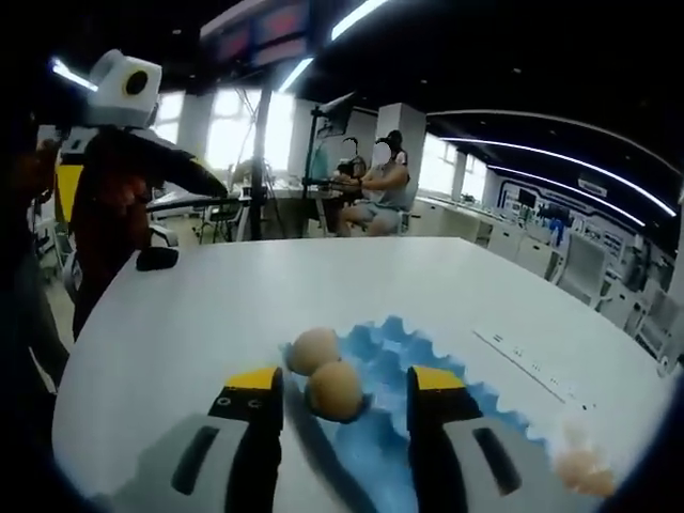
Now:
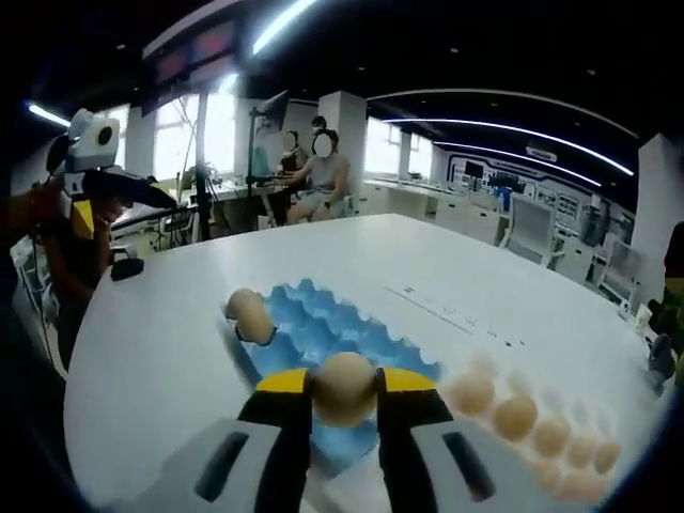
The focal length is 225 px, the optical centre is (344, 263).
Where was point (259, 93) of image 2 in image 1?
[317, 97]
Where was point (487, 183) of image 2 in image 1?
[537, 213]
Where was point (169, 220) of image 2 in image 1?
[216, 210]
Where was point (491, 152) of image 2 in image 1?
[543, 181]
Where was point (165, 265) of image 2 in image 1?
[203, 262]
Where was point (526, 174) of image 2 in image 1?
[575, 208]
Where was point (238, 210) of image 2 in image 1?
[291, 210]
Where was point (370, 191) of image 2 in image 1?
[424, 209]
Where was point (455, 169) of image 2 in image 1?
[507, 195]
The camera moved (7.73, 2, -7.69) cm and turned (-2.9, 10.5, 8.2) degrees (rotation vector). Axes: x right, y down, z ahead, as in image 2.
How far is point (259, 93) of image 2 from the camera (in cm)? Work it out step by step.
In image 1: (317, 97)
Lens distortion: too large to triangulate
Depth by eye ≈ 341.8 cm
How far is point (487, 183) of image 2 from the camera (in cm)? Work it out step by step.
In image 1: (537, 213)
Lens distortion: too large to triangulate
Depth by eye ≈ 477.0 cm
